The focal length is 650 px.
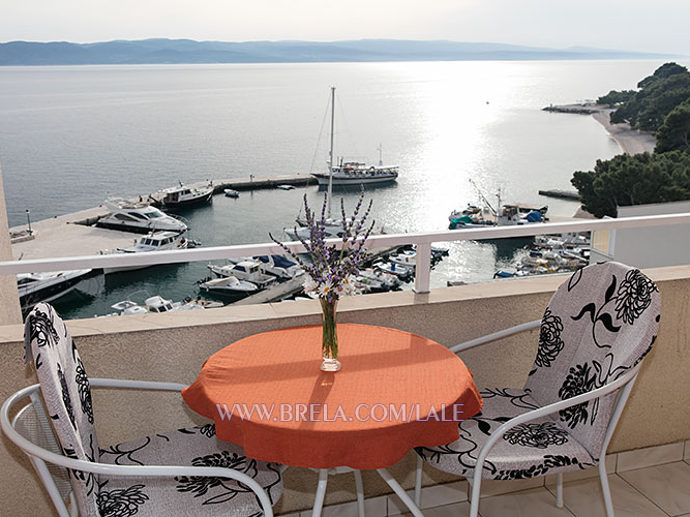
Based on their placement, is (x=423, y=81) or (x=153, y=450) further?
(x=423, y=81)

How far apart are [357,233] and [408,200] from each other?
58.3 ft

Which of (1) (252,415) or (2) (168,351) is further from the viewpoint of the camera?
(2) (168,351)

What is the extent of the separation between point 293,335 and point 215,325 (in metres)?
0.25

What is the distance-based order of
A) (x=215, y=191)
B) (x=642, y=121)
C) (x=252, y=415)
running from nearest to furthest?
(x=252, y=415)
(x=215, y=191)
(x=642, y=121)

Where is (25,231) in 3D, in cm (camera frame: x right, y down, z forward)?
(-688, -59, 1403)

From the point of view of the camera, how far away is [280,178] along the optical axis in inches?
697

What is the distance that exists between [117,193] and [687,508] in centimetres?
1862

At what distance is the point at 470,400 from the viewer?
153 centimetres

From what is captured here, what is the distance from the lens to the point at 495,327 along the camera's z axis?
2.19 metres

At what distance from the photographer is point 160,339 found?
1911mm

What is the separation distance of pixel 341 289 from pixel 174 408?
0.75 meters

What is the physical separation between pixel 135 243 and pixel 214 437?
984cm

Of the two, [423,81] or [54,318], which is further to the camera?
[423,81]

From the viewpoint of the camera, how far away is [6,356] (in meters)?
1.78

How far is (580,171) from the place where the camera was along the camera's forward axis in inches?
802

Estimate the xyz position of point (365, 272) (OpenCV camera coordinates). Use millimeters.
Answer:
(61, 41, 1922)

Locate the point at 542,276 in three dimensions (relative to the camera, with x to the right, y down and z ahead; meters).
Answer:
(0.71, 0.07, 2.34)

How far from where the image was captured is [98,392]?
190cm

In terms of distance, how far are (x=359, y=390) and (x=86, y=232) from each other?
1307 cm

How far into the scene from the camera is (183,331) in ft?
6.31

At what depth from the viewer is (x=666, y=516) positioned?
7.00 feet

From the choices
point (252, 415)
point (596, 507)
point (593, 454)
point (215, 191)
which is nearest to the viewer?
point (252, 415)
